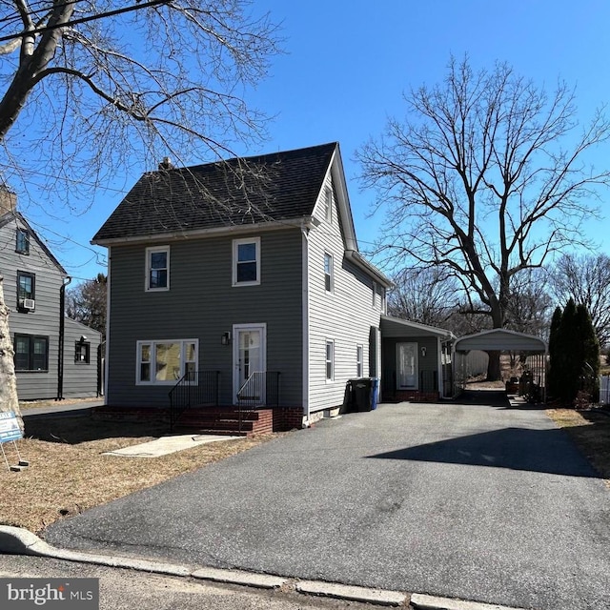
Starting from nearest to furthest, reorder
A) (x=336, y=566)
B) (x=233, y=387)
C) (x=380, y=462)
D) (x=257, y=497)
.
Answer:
(x=336, y=566)
(x=257, y=497)
(x=380, y=462)
(x=233, y=387)

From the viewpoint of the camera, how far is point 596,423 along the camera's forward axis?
48.1 ft

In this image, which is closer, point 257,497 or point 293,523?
point 293,523

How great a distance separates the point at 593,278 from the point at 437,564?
5688 centimetres

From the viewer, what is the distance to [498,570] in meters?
4.73

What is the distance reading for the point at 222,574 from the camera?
4.83 m

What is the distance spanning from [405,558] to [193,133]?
25.9ft

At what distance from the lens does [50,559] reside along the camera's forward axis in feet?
17.5

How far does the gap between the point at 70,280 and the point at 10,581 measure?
81.1ft

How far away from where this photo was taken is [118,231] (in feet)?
58.9

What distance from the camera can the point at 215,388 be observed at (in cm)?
1623

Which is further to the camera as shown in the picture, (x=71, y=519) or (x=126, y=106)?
(x=126, y=106)

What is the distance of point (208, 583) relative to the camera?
4.68 meters

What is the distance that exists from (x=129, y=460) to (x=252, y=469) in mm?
2410

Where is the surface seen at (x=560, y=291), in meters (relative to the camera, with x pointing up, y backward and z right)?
(1.40, -56.72, 25.94)

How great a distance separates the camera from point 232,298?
16266 mm

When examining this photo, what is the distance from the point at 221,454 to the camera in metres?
10.6

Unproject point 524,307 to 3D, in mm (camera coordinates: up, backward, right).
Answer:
(-224, -52656, 20671)

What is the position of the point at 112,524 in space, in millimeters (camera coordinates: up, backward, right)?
(-2440, -6215, -2133)

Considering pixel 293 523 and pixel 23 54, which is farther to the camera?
pixel 23 54

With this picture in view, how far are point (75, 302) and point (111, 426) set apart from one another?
4337 cm

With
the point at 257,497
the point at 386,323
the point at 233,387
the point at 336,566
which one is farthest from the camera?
the point at 386,323

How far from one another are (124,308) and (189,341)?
265 centimetres
